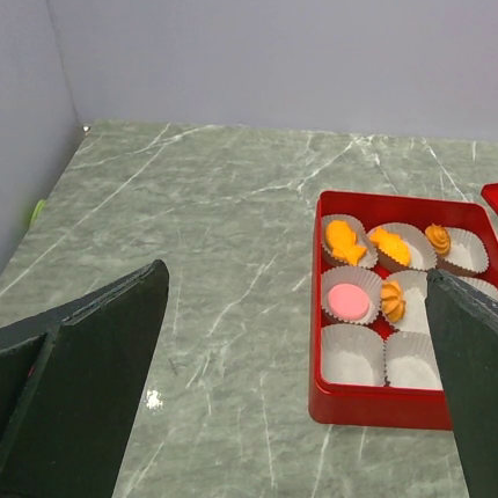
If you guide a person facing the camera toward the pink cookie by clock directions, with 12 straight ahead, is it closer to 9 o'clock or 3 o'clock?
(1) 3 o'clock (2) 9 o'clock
2
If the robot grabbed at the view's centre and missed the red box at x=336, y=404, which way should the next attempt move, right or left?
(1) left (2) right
2
